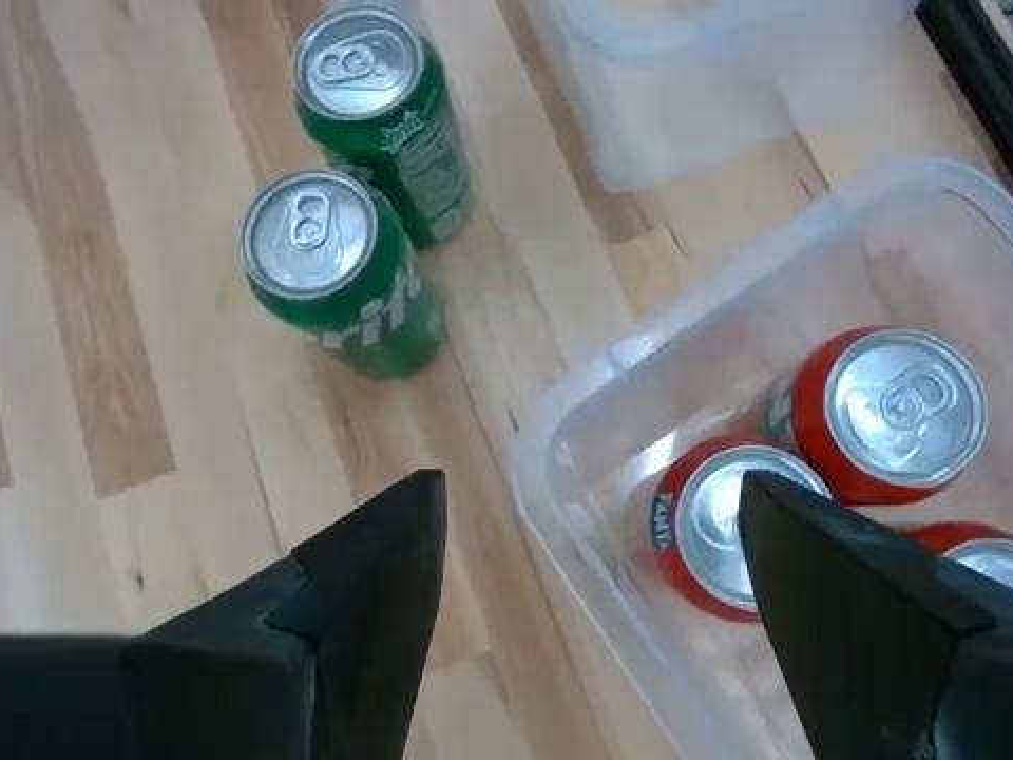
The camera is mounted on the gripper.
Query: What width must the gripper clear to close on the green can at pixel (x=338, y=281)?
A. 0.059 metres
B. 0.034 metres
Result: A.
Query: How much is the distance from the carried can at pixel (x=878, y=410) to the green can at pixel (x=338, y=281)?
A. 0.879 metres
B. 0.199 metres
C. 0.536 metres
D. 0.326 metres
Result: B.
